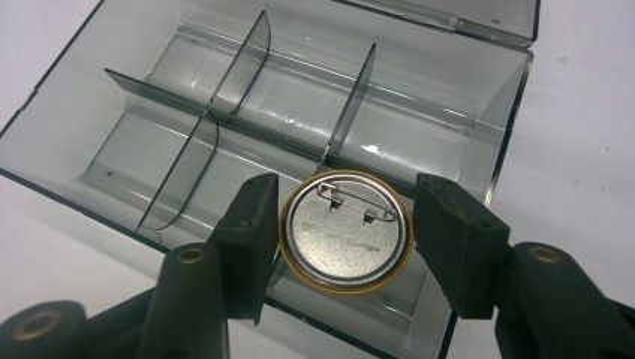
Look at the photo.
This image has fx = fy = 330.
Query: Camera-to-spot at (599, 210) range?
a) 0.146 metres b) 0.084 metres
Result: a
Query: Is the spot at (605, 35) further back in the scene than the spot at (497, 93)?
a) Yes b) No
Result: a
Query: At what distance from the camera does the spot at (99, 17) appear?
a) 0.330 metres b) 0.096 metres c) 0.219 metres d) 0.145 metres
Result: d
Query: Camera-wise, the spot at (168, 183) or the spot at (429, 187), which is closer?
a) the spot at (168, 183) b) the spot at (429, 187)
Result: b
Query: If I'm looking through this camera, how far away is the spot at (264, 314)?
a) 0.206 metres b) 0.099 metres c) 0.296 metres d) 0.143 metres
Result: d
